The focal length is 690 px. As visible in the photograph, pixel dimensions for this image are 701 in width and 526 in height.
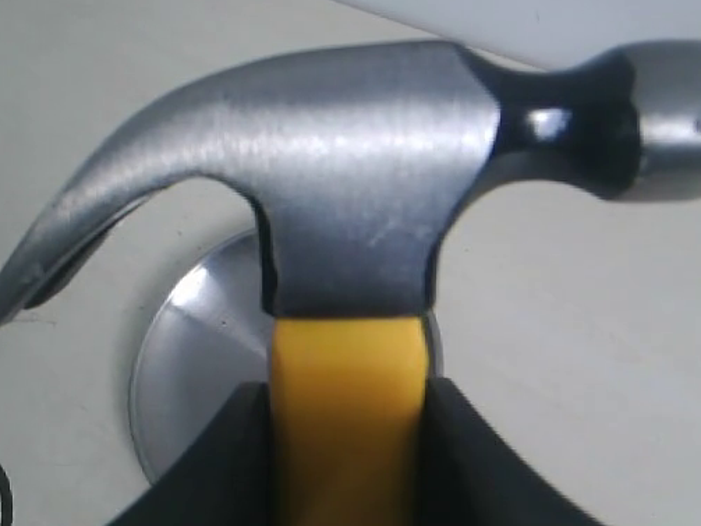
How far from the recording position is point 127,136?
0.093 metres

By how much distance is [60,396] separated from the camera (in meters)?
0.493

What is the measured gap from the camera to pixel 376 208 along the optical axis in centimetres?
9.4

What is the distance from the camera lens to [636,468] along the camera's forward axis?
0.375 meters

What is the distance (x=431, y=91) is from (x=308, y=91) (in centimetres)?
1.6

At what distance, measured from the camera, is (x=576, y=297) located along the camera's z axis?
422 mm

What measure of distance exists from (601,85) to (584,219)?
0.365 metres

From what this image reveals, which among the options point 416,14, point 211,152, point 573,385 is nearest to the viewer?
point 211,152

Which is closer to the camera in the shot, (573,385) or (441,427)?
(441,427)

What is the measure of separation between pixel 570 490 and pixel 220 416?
0.326 meters

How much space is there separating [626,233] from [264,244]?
0.379 metres

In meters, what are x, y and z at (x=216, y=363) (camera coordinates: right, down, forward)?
(-0.089, 0.067, 0.460)

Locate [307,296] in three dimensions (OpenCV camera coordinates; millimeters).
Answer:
(-6, 5, 99)

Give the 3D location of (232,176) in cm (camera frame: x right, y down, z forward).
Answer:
(-1.6, -1.2, 9.3)

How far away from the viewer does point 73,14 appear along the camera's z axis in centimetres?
67.3

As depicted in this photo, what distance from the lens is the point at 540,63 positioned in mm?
488

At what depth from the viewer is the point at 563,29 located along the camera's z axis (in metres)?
0.437

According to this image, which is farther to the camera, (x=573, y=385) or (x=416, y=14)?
(x=416, y=14)

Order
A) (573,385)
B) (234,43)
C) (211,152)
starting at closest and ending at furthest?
(211,152) → (573,385) → (234,43)

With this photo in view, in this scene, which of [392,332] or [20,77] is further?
[20,77]

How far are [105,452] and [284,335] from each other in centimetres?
41.3

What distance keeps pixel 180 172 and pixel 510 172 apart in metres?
0.046

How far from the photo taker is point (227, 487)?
83 mm
